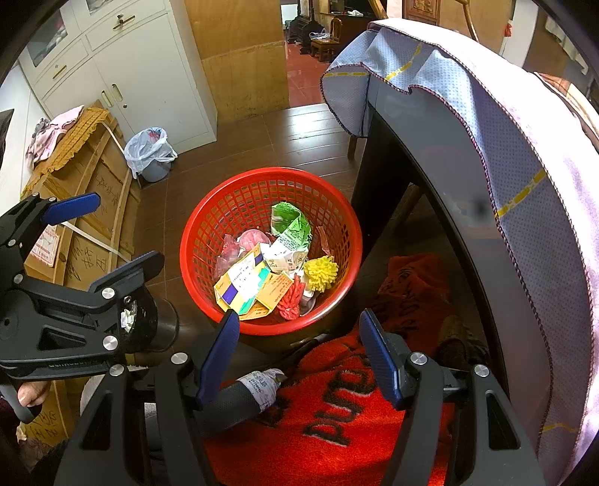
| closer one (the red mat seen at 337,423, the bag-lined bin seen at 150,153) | the red mat |
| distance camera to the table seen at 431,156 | 6 inches |
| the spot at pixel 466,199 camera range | 5 inches |
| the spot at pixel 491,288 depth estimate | 5 inches |
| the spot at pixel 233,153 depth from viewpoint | 44 inches |
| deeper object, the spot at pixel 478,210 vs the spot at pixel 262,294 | the spot at pixel 262,294 |
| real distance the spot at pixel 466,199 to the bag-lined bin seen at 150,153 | 47 inches |
